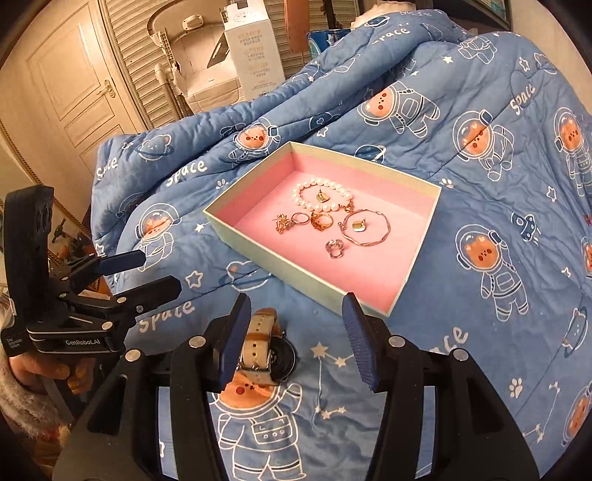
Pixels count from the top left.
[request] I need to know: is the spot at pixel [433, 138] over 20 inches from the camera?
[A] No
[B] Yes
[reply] [A]
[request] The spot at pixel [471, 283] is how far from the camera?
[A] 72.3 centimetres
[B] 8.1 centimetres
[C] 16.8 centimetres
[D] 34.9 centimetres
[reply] [C]
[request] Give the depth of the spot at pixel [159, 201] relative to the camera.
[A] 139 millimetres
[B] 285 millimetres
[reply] [B]
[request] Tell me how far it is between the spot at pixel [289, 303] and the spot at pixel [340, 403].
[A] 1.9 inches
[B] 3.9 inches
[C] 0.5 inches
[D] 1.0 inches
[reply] [B]
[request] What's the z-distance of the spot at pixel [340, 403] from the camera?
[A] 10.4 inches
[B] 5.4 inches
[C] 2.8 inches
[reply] [B]
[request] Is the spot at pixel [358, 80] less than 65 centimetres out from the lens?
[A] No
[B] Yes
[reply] [B]
